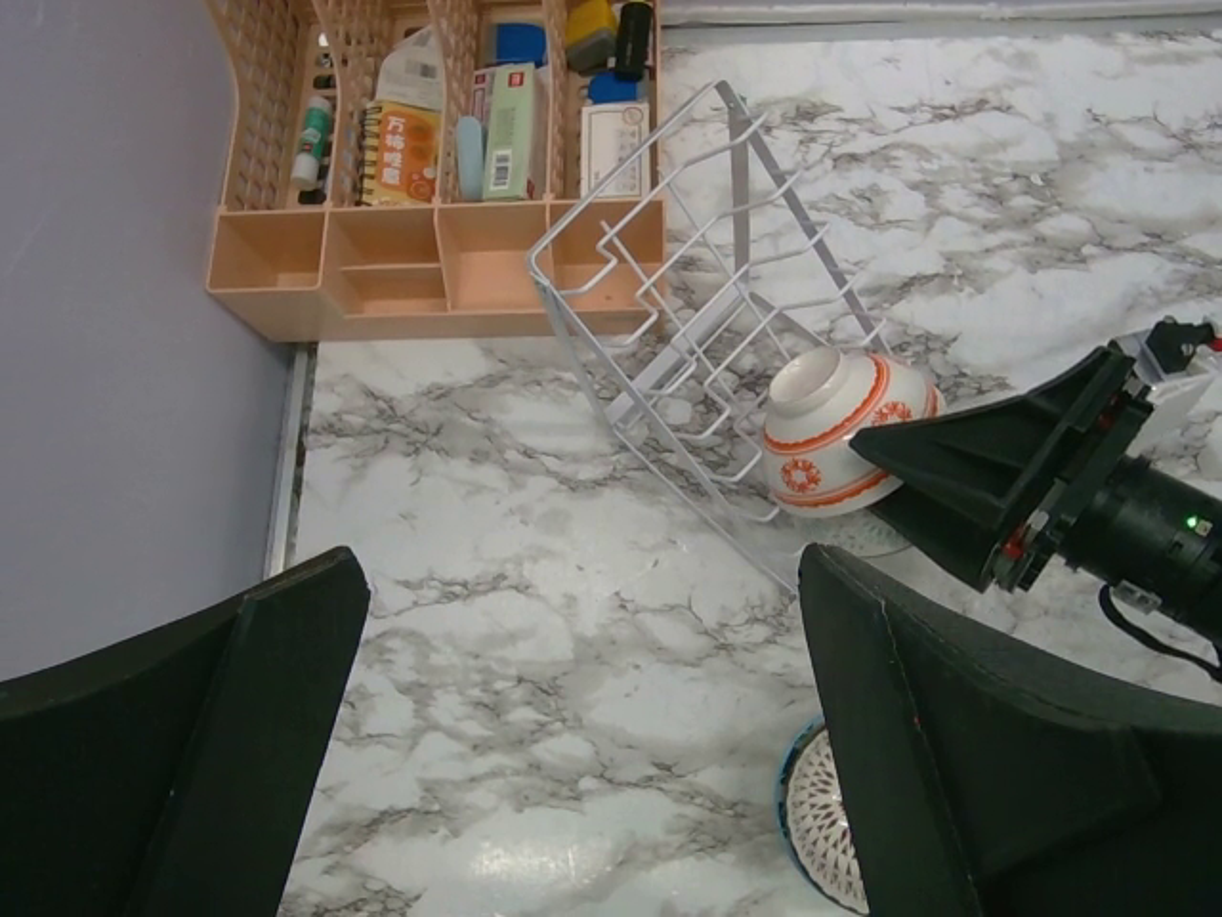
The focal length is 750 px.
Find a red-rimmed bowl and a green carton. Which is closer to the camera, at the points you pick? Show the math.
Red-rimmed bowl: pixel (835, 430), depth ≈ 40.4 cm
Green carton: pixel (506, 130), depth ≈ 55.8 cm
Compare the depths: 40.4 < 55.8
Closer: red-rimmed bowl
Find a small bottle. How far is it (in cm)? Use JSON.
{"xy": [312, 138], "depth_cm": 62.5}
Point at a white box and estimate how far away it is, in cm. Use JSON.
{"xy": [611, 144], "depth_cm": 58.6}
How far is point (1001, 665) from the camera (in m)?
0.08
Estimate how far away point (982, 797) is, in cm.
7.4
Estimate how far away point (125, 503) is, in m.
0.44
